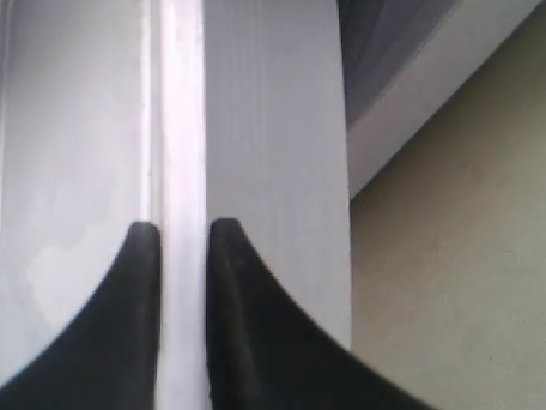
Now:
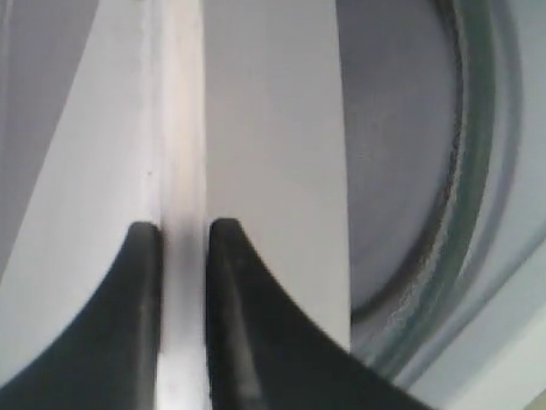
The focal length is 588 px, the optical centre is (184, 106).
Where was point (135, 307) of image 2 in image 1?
on the gripper
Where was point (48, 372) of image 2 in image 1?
on the gripper
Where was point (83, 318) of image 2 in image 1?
on the gripper
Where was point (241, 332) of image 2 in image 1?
on the gripper
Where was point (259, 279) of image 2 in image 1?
on the gripper
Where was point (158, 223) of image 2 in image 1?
moved
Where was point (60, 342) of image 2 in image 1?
on the gripper
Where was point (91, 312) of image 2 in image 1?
on the gripper
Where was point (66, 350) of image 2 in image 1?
on the gripper
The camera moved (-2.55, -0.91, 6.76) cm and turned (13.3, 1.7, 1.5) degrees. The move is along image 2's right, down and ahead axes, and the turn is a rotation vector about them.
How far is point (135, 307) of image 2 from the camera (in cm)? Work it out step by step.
In image 1: it moves with the camera, so can't triangulate
Estimated depth ≈ 8.5 cm
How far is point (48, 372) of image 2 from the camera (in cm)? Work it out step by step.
In image 1: it moves with the camera, so can't triangulate
Estimated depth ≈ 6.9 cm
